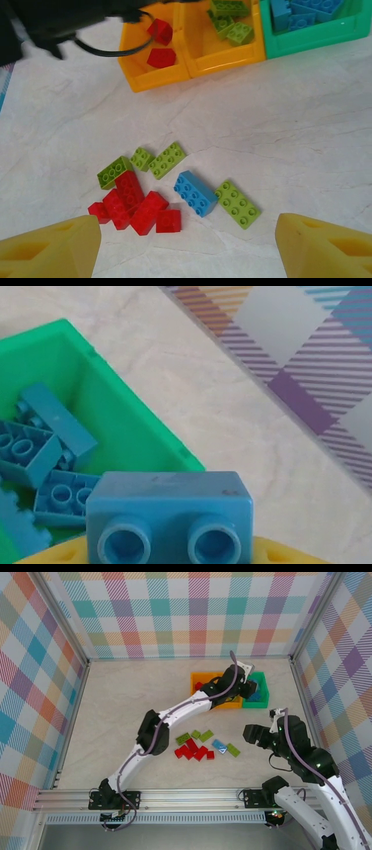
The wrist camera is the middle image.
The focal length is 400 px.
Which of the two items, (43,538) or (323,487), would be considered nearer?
(43,538)

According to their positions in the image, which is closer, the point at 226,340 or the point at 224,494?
the point at 224,494

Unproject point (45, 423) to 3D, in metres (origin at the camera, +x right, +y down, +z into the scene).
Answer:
(-0.096, -0.001, 0.267)

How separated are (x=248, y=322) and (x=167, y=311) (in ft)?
0.36

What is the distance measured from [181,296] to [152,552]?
0.50 metres

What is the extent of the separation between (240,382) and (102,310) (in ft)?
0.53

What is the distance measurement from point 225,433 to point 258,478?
0.05m

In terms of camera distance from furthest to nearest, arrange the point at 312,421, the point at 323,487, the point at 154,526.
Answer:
the point at 312,421
the point at 323,487
the point at 154,526

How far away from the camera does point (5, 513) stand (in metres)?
0.23

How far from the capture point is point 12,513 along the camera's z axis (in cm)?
22.8

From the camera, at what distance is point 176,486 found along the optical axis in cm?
7.7

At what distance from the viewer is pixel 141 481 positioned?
80mm

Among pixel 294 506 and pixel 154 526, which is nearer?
pixel 154 526

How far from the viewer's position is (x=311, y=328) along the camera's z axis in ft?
1.44

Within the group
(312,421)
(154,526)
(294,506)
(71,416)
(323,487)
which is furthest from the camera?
(312,421)

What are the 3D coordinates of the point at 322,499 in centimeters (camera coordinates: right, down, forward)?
(12.5, 6.9, 37.4)

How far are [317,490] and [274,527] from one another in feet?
0.23

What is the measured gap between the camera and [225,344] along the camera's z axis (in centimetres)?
52.4

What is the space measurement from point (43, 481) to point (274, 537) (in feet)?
0.63

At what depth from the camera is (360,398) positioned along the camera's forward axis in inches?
17.32

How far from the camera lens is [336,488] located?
1.274 ft

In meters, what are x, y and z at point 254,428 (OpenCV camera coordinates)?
(0.065, 0.003, 0.390)

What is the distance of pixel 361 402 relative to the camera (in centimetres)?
44.1
